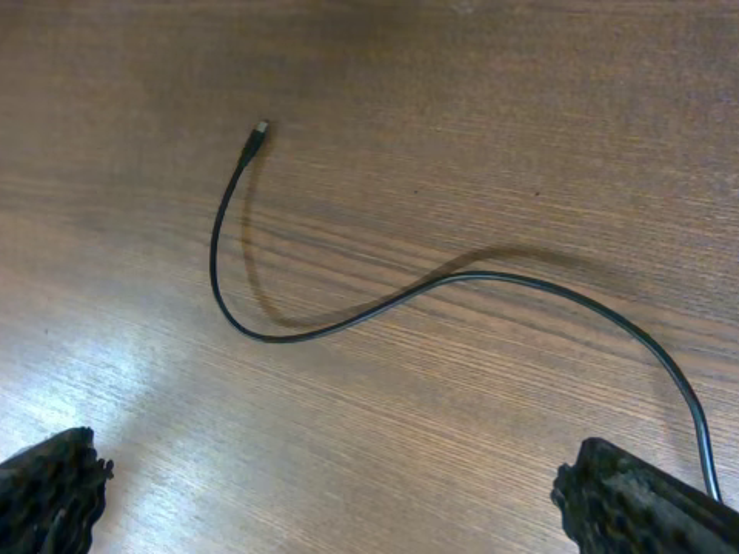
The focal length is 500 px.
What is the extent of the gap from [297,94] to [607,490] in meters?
0.294

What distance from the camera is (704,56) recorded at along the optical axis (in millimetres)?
247

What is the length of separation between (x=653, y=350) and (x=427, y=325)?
0.375 feet

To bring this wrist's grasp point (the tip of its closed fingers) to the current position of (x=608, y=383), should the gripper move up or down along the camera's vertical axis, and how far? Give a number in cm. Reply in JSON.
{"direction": "down", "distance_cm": 2.1}

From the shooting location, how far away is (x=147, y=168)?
1.198 feet

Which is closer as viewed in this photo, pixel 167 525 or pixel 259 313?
pixel 259 313

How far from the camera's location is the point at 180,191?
13.96 inches

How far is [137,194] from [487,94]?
260 millimetres

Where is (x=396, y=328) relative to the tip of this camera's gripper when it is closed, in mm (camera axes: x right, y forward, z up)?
(22, 206, 4)

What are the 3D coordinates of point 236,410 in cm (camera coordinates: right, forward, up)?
(-9.3, 34.2, -9.3)

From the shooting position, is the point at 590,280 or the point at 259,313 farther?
the point at 259,313

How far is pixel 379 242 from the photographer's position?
0.997 ft

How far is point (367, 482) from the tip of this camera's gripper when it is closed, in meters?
0.235

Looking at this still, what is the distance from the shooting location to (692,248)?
250 millimetres

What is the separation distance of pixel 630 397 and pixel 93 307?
0.378 m

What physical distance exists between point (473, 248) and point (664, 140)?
0.347 feet

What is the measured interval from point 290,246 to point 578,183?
6.82 inches

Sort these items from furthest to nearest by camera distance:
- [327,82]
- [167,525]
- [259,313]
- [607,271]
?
1. [167,525]
2. [259,313]
3. [327,82]
4. [607,271]

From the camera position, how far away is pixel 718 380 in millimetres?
248

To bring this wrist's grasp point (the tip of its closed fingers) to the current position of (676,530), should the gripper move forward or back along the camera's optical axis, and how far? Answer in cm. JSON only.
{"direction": "back", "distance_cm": 2.6}

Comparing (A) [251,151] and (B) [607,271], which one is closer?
(B) [607,271]

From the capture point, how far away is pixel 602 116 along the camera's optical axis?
26.2 cm

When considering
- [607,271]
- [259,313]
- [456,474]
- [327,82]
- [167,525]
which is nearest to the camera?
[607,271]

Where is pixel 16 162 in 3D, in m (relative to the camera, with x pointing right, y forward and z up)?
(-0.310, 0.417, 0.101)

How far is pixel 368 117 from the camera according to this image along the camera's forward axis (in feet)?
1.000

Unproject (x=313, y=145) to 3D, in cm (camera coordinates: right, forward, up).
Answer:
(-3.6, 31.8, 8.4)

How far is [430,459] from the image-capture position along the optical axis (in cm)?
29.6
